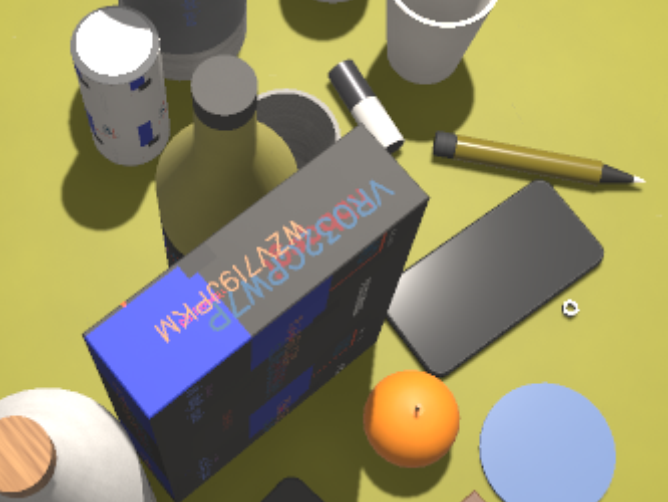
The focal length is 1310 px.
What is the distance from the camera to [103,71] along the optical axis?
30.14 inches

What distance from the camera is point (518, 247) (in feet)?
2.892

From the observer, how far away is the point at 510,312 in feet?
2.843

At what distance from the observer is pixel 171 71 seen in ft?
2.957

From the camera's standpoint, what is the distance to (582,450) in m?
0.845

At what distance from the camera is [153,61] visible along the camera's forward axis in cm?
77.4

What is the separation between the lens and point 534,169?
0.896 meters

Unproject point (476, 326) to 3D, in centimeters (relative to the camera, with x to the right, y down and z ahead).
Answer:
(9.3, 4.9, 86.2)

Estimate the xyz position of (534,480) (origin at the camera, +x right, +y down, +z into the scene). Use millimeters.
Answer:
(126, 144, 836)

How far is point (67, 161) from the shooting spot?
2.917 ft

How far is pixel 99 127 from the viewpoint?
0.838 meters
